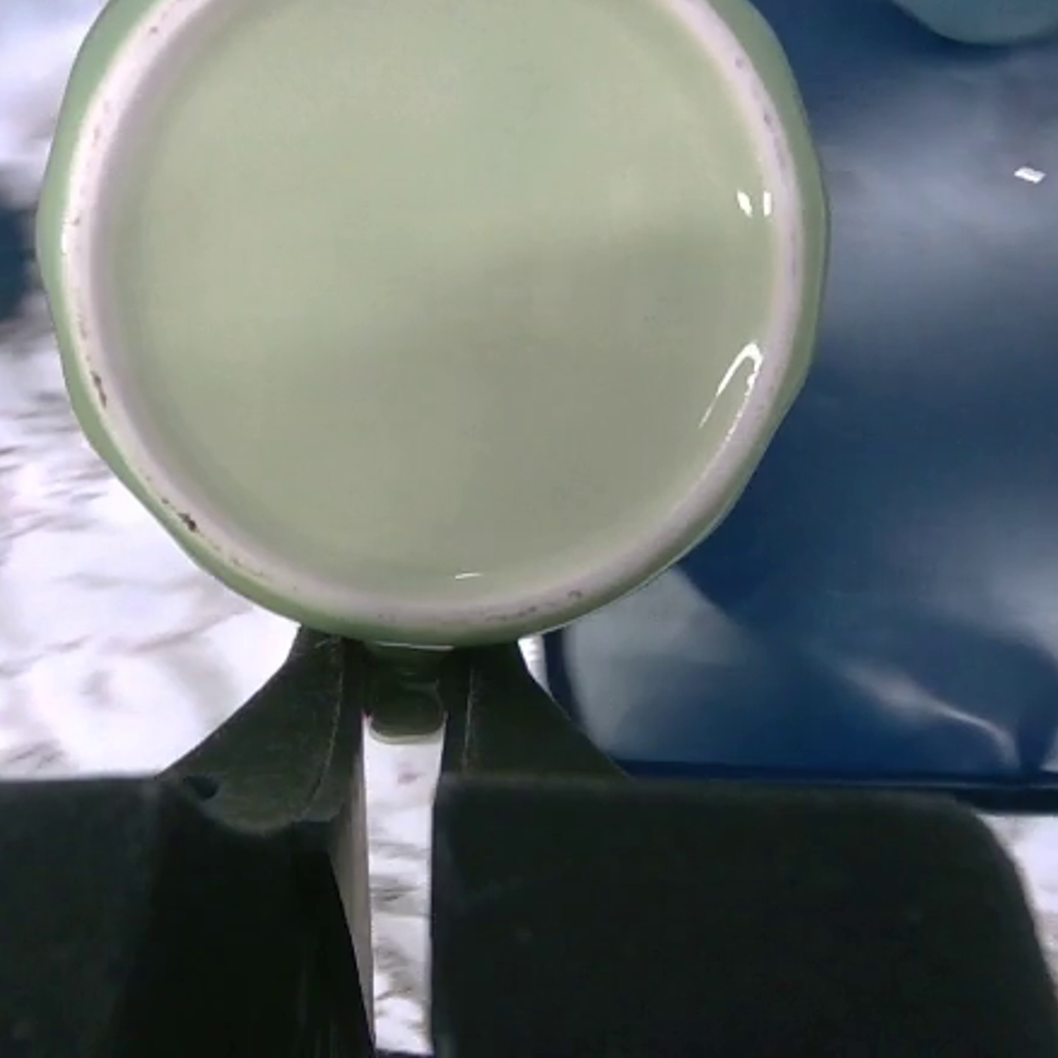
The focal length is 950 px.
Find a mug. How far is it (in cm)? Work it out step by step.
Pixel: (432, 215)
Endpoints: (44, 277), (820, 277)
Size in the image = 820 - 44 = 776 px
Real size ≈ 7.8 cm
Depth = focal length * real size / size in the image = 950 * 7.8 / 776 = 9.5 cm
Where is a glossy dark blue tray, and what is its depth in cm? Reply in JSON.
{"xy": [962, 586], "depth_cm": 25.3}
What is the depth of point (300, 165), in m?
0.092
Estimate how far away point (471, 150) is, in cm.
9.2
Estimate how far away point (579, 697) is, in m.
0.294
